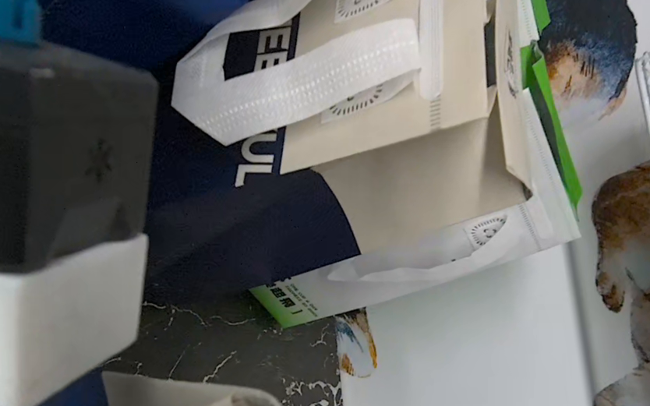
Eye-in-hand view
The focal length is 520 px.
What's the camera depth reading for point [606, 354]? Answer: The depth is 0.429 m.
Am I right that point [490, 150] is closer to the camera than point [510, 356], or not? Answer yes or no. Answer: Yes
nearer the camera? point [64, 205] or point [231, 121] Answer: Closer: point [64, 205]
depth from camera for point [19, 395] Answer: Depth: 0.070 m.
How far back from the lens is point [357, 56]? Answer: About 0.218 m.
Point [231, 121] is how far from point [64, 205]? Answer: Looks like 0.163 m.
